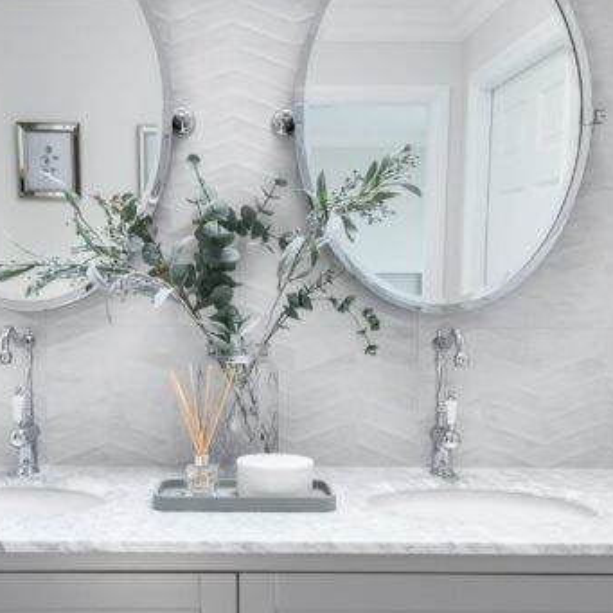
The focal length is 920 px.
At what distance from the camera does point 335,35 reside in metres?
1.96

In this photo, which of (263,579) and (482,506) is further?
(482,506)

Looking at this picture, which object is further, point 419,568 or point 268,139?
point 268,139

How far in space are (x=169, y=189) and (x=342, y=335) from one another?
1.61 ft

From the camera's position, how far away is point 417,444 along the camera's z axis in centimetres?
204

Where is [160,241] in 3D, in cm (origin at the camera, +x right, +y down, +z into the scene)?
(-32, -14, 199)

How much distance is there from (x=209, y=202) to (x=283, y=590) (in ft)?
2.66

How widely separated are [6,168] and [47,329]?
36 centimetres

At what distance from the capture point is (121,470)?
6.36 feet

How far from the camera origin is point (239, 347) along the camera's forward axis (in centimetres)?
181

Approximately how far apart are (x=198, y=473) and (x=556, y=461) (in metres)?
0.83

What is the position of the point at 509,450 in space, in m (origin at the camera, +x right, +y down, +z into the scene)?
(0.44, 0.31, 2.07)

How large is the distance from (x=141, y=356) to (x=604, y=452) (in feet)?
3.39

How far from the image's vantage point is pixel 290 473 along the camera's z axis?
1.65 meters

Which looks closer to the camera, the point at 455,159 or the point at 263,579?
the point at 263,579

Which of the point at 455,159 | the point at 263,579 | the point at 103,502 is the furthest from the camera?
the point at 455,159

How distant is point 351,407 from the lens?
2028 mm

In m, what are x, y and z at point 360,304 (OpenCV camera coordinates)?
(0.12, 0.00, 2.03)

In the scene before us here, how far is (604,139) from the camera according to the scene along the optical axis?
207cm

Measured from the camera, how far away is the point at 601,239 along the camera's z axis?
207 cm

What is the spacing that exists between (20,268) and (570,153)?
1.19 metres

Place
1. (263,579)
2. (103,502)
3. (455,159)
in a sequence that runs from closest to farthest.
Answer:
(263,579) → (103,502) → (455,159)

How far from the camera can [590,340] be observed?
2075 mm
